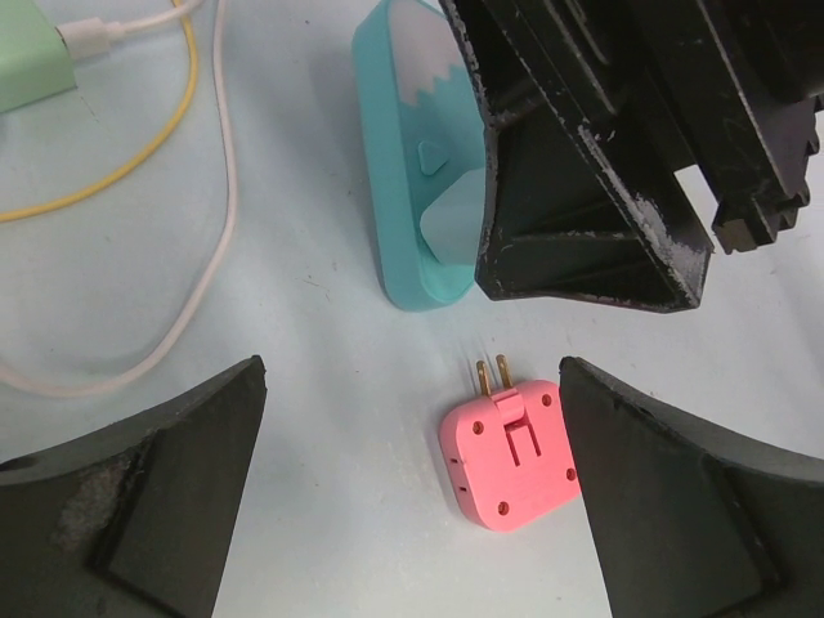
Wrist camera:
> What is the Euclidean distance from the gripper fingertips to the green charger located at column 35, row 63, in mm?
169 millimetres
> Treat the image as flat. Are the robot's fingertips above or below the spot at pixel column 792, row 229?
Below
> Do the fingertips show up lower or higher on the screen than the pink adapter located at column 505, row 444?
Higher
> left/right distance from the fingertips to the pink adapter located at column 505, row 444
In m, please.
Right 0.041 metres
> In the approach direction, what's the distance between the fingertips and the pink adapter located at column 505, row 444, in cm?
1.5 centimetres
